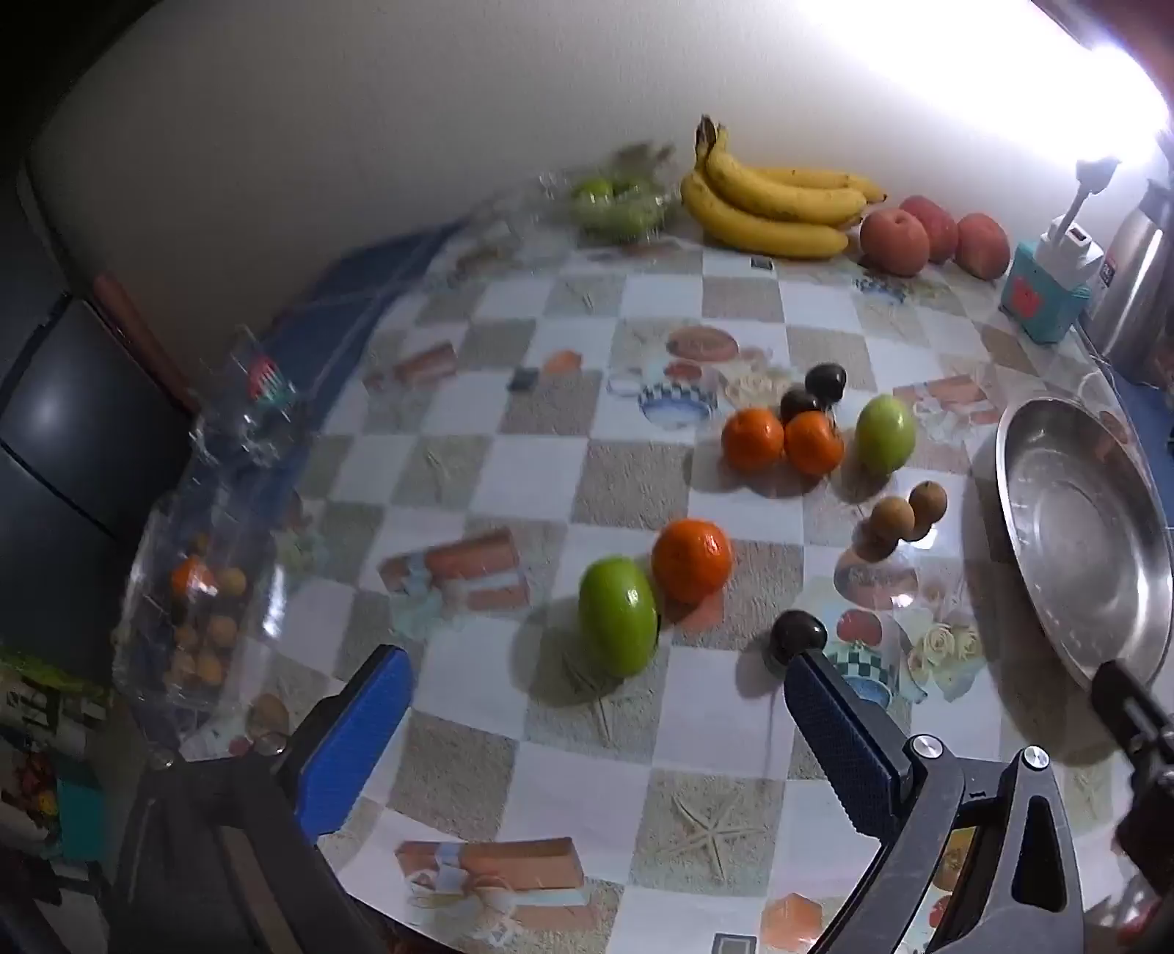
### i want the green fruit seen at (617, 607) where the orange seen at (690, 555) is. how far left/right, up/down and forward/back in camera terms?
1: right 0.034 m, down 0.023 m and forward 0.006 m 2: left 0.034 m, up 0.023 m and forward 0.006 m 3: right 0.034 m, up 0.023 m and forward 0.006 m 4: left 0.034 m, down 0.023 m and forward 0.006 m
3

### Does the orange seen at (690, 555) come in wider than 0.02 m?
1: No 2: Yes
2

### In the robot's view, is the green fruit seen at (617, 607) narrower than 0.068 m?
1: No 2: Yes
2

